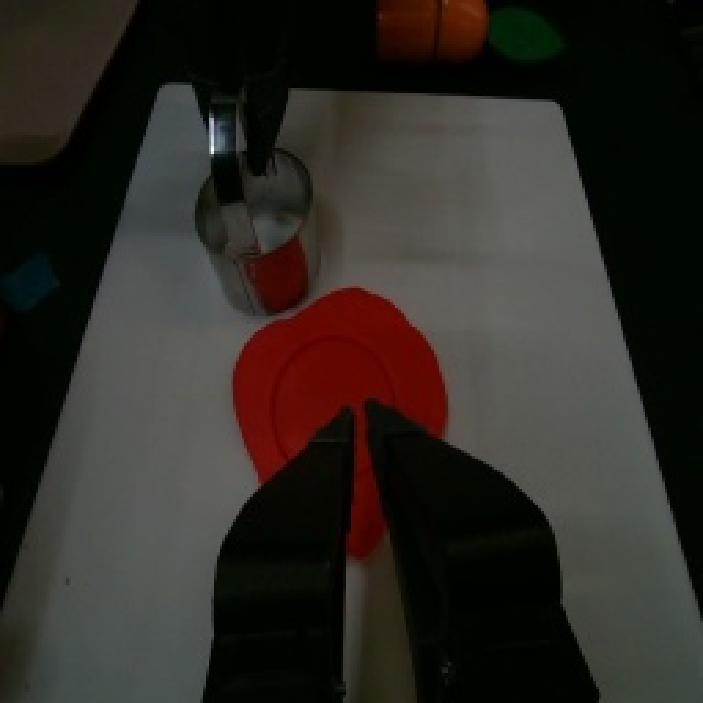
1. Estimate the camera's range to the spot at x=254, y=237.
Approximately 18.6 cm.
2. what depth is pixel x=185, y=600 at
Approximately 16.6 cm.
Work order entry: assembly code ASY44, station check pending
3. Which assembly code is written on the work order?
ASY44
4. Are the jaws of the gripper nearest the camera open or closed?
The gripper's jaws are nearly closed, with just a narrow gap between the tips.
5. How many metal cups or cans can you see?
Just one.
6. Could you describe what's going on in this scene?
A dark gripper reaches over a flat red piece with a wavy edge that lies on a white board. Just beyond it, a second dark gripper is at a shiny metal cup with a handle and a red patch. The surroundings are dark, with an orange object and a green leaf-like shape at the top.
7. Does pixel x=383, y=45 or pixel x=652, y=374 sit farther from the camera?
Pixel x=383, y=45.
